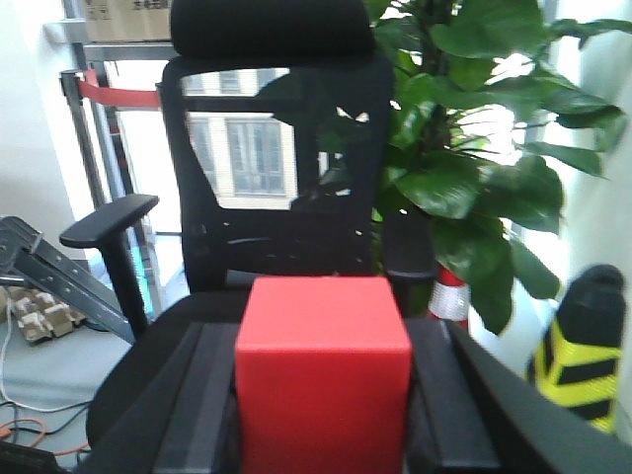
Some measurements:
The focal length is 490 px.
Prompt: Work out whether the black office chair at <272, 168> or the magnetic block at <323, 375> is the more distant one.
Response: The black office chair.

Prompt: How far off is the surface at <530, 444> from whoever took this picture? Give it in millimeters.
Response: Approx. 64mm.

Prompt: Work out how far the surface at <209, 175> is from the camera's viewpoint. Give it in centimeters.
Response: Approx. 111.9cm.

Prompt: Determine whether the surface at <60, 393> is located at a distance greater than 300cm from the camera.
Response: Nope.

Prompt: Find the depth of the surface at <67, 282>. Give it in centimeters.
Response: Approx. 108.0cm.

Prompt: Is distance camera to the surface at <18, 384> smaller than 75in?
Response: Yep.

